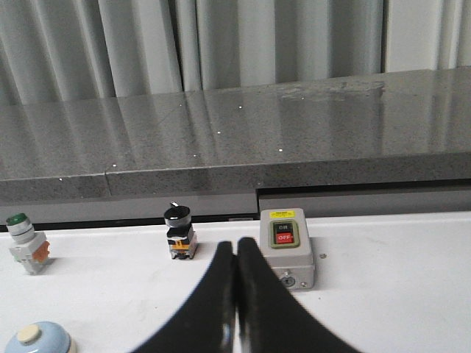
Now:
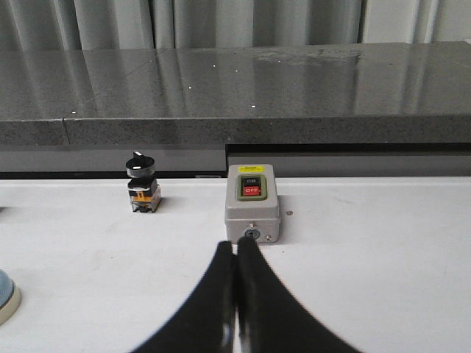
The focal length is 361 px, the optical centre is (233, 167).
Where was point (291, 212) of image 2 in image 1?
[325, 256]
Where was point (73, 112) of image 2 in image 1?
[114, 165]
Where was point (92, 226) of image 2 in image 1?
[135, 275]
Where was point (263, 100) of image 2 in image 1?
[290, 142]
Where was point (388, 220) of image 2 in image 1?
[423, 260]
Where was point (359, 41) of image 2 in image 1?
[382, 69]
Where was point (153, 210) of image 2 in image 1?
[191, 257]
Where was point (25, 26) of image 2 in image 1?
[64, 78]
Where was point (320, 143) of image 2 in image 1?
[349, 183]
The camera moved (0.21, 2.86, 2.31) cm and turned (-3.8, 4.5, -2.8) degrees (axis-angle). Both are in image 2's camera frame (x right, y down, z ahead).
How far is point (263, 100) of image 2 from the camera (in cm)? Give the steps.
Match in image 1: (290, 142)
Lens distortion: small
Without the rotation = (290, 142) rotated by (3.8, -4.5, 2.8) degrees = (263, 120)
Shift in y = 120 − 100 = 20 px
Pixels from centre = 120 − 167 = -47 px
Depth = (focal length × move down − pixels from centre × move ahead) ÷ shift = (361 × 2.86 − (-47) × 2.31) ÷ 20 = (1032.46 − (-108.57)) ÷ 20 = 1141.03 ÷ 20 = 57.1 cm
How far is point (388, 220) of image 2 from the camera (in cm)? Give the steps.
Match in image 1: (423, 260)
Lens distortion: small
Without the rotation = (423, 260) rotated by (3.8, -4.5, 2.8) degrees = (382, 240)
Shift in y = 240 − 220 = 20 px
Pixels from centre = 240 − 167 = 73 px
Depth = (focal length × move down − pixels from centre × move ahead) ÷ shift = (361 × 2.86 − 73 × 2.31) ÷ 20 = (1032.46 − 168.63) ÷ 20 = 863.83 ÷ 20 = 43.2 cm
